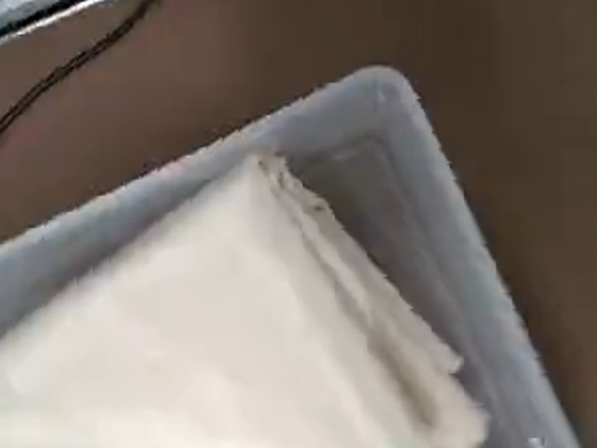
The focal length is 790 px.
From this vantage point, how far off is the cream-colored tablecloth at 208,408?
15.0 inches

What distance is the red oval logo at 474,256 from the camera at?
I don't see the red oval logo anywhere in the frame.

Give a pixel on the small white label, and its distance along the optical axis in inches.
I don't see the small white label anywhere in the frame.

